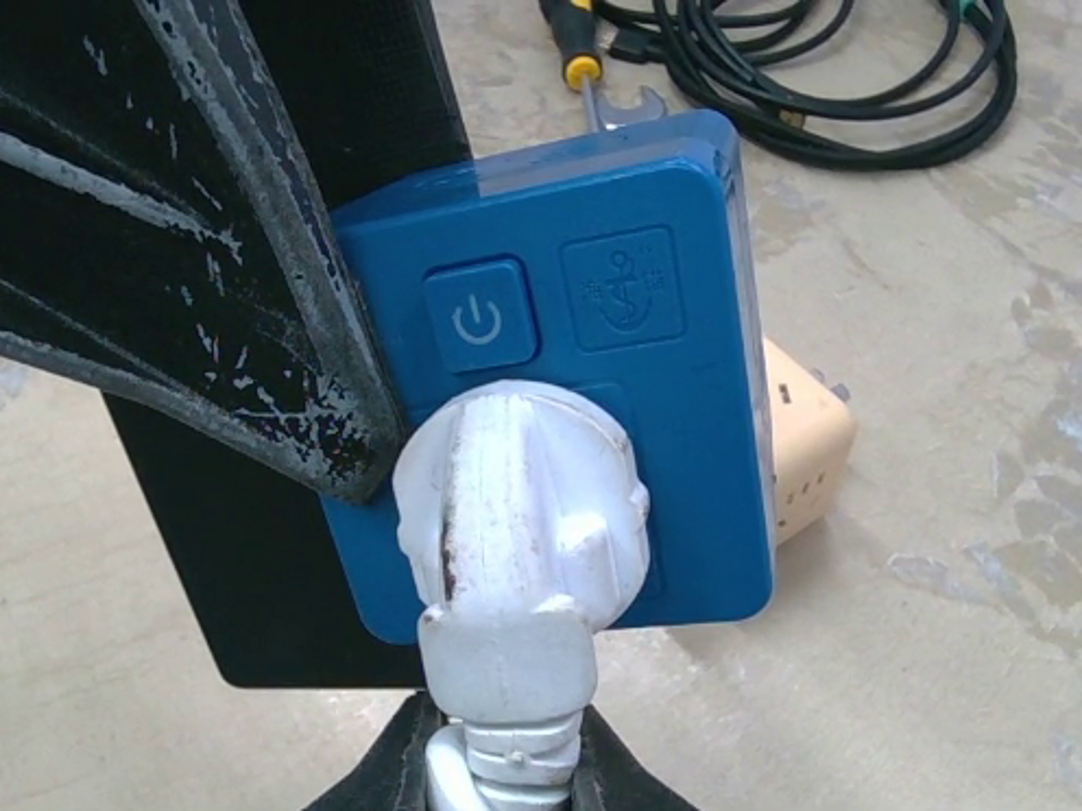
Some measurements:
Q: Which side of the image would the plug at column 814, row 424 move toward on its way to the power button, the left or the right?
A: left
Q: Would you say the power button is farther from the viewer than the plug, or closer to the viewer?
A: closer
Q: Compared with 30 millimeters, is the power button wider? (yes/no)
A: No
